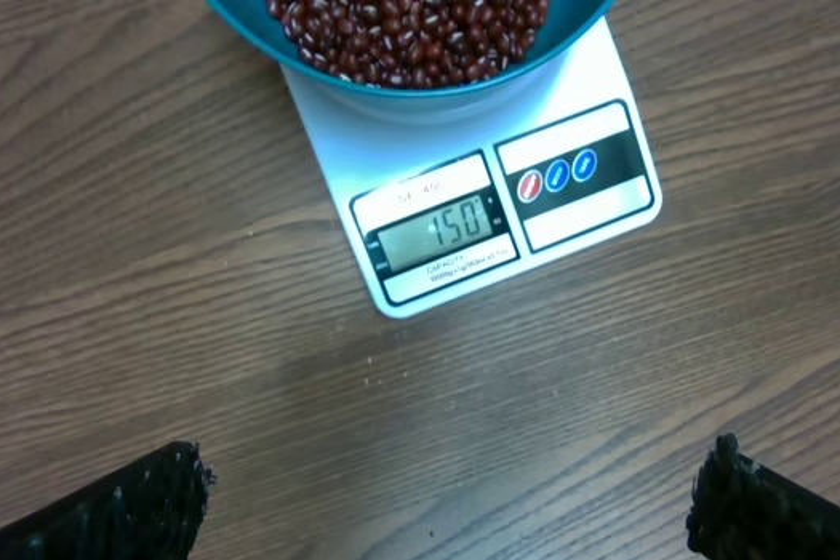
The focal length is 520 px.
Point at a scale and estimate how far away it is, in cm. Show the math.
Location: (480, 189)
Endpoints: (333, 198), (628, 85)
Size in the image = sqrt((628 - 333)^2 + (198 - 85)^2) = 316 px
Actual size: about 15.1 cm
Distance = focal length * actual size / size in the image = 520 * 15.1 / 316 = 24.8 cm
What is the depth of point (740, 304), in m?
0.279
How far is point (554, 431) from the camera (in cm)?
27.4
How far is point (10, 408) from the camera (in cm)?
25.6
